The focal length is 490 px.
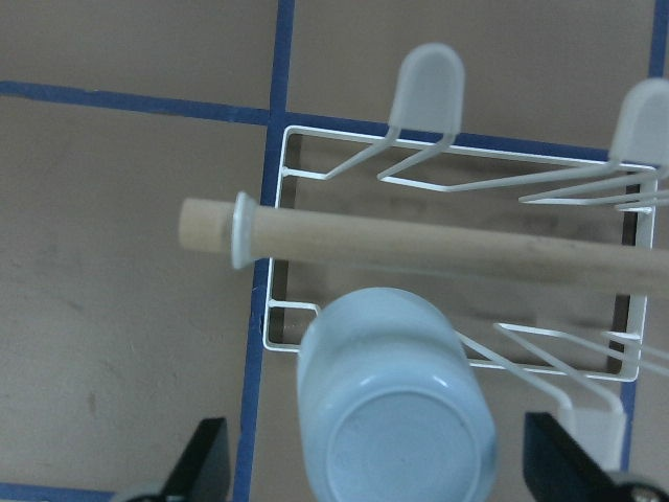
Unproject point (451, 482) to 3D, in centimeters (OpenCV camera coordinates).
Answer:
(3.3, 6.6, 13.9)

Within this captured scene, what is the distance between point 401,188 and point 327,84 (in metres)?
0.08

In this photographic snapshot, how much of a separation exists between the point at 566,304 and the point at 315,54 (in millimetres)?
219

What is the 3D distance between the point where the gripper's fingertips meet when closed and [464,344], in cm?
15.7

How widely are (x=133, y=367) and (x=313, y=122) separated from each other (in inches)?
7.18

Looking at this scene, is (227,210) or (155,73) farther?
(155,73)

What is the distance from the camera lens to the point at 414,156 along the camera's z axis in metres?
0.30

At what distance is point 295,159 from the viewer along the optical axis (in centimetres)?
29.4

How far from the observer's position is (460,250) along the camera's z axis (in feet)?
0.41

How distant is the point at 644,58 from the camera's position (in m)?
0.30

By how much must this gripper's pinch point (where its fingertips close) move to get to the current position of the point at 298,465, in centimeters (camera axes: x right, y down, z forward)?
(-3.5, 7.3, 13.6)

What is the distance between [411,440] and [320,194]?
0.18 meters

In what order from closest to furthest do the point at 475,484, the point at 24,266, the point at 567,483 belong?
1. the point at 567,483
2. the point at 475,484
3. the point at 24,266

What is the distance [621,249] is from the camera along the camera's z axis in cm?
12.9

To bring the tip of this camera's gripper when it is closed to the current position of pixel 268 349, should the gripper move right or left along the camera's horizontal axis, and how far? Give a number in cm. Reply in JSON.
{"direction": "left", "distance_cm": 5.3}

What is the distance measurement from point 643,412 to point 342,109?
0.27 metres

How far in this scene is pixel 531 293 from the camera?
30.3 centimetres

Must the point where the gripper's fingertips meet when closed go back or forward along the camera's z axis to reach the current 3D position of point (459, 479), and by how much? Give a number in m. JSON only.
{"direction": "back", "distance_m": 0.021}

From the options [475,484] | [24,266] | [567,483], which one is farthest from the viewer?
[24,266]

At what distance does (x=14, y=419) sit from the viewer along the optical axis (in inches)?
11.31

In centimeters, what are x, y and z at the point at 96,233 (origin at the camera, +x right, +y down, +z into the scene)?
(-14.3, -1.0, 28.9)

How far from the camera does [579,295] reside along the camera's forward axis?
304 millimetres

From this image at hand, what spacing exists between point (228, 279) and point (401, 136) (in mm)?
136

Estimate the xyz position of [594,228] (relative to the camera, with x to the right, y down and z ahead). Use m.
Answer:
(0.161, -0.014, 0.305)

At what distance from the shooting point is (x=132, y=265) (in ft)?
0.95

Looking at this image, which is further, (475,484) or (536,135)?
(536,135)

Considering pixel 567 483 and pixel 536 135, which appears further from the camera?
pixel 536 135
